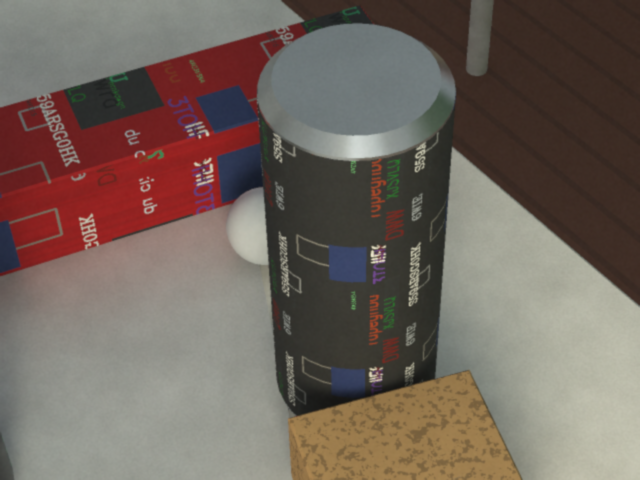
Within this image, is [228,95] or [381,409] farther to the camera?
[228,95]

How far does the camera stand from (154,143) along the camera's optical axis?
1.597 ft

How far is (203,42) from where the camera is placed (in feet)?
1.923

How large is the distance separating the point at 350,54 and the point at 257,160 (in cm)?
14.3

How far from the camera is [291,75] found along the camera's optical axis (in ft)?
1.201

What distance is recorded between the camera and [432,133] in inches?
14.00

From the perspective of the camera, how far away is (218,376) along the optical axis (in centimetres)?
46.6

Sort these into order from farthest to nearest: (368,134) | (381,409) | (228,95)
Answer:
(228,95) > (381,409) > (368,134)

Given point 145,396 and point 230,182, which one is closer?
point 145,396

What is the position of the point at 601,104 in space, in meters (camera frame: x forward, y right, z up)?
(1.784, 0.364, 0.175)

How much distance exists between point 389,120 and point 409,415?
103 millimetres

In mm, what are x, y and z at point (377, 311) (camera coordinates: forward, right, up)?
(397, 17, -21)

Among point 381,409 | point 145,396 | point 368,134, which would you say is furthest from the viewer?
point 145,396

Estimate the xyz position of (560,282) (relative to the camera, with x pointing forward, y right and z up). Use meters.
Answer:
(0.492, 0.086, -0.015)

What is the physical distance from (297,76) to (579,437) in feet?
0.534

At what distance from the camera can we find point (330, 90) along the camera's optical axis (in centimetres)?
36.2

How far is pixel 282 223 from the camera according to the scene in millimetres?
383

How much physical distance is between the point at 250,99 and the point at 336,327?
0.129m

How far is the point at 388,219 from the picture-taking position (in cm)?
36.9

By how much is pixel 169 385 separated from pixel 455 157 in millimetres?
150

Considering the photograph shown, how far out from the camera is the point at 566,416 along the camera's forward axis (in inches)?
17.86

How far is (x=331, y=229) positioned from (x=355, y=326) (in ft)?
0.135
